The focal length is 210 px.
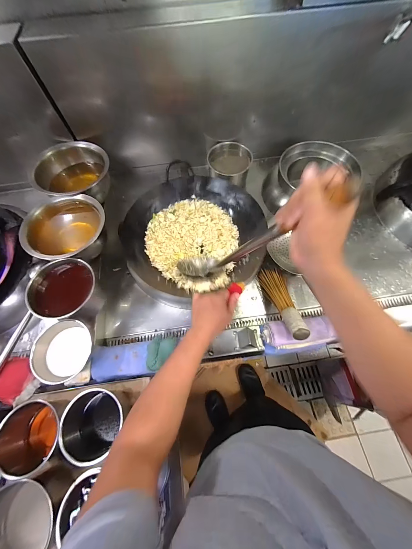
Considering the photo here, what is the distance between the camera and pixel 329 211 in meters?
0.236

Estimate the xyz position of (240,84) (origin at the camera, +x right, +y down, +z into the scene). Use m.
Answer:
(0.151, -0.839, 0.936)

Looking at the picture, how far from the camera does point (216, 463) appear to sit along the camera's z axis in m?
0.336

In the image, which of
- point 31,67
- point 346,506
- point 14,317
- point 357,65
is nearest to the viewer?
point 346,506

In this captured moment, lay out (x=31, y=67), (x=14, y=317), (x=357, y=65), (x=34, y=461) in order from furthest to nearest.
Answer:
(x=357, y=65) > (x=14, y=317) > (x=31, y=67) > (x=34, y=461)

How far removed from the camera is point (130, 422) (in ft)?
1.074

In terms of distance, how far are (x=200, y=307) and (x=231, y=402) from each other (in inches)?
41.09

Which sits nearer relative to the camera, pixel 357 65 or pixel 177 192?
pixel 177 192

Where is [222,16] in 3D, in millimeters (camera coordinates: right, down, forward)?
(52, -833, 683)

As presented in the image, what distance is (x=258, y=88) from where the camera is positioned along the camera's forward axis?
97.2 centimetres

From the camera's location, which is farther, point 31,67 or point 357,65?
point 357,65

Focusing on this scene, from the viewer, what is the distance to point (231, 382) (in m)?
1.287

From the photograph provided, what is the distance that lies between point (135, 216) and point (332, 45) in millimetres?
1077

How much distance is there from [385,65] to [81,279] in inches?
57.80

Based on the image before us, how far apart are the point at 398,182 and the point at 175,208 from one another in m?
0.900

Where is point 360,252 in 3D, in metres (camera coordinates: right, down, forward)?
(0.630, -0.091, 0.860)

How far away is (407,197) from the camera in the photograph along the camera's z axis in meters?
0.815

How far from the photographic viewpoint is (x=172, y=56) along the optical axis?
0.812 meters

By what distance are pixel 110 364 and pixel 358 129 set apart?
1542 mm

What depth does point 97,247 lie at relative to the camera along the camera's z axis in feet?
2.458

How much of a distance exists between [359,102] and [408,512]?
4.642ft

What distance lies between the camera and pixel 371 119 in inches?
40.59

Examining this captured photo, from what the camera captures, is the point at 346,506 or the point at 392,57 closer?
the point at 346,506
